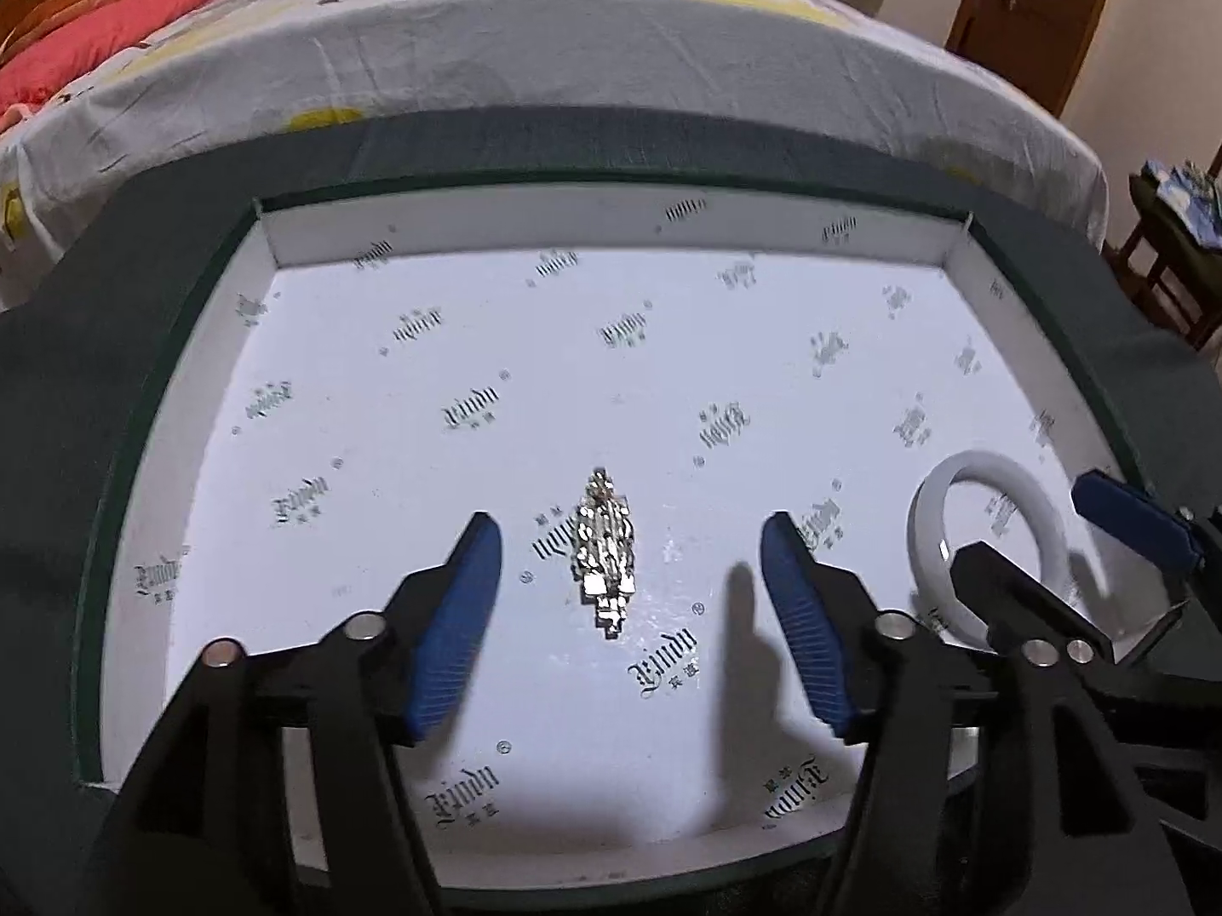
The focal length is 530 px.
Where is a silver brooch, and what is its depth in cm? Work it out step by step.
Pixel: (600, 563)
Opposite edges: (574, 553), (633, 552)
Span in pixels = sqrt((633 - 574)**2 + (553 - 552)**2) = 59 px
True span ~ 1.5 cm
Depth = focal length * true span / span in pixels = 530 * 1.5 / 59 = 13.5 cm
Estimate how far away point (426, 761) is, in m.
0.091
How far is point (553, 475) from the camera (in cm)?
14.3
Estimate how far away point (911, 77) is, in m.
0.344
